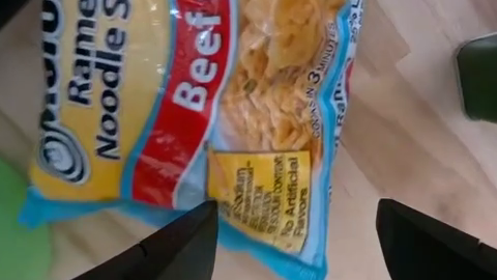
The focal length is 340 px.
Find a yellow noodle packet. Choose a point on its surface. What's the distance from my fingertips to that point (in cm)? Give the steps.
Where the fingertips would meet: at (299, 213), depth ≈ 11.0 cm
Yellow noodle packet: at (199, 52), depth ≈ 10.0 cm
Forward = object depth − fingertip depth = 10.0 − 11.0 = -1.0 cm
Right of the fingertips ≈ -3.1 cm
Down from the fingertips ≈ -5.0 cm
Total distance = √(forward² + right² + down²) = √((-1.0)² + (-3.1)² + (-5.0)²) = 6.0 cm
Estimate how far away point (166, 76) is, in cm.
10.1
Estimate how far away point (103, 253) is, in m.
0.172
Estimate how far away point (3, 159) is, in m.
0.164
